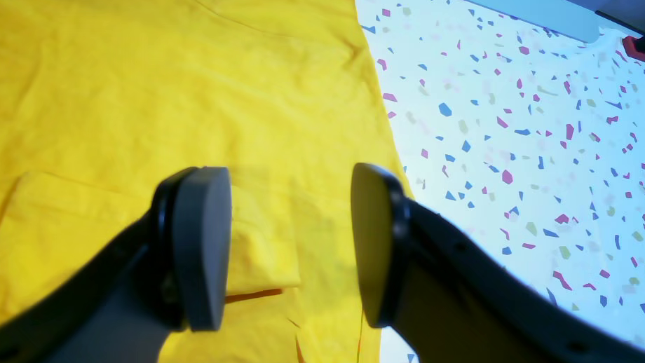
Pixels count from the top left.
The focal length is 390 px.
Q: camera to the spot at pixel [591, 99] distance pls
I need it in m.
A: 0.50
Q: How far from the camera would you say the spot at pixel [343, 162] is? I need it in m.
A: 0.32
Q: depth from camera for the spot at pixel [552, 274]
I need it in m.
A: 0.37
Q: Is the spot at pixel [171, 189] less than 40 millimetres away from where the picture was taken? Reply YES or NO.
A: NO
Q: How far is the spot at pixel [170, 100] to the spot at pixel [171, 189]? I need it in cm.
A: 21
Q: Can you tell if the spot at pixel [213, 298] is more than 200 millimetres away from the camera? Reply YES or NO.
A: NO
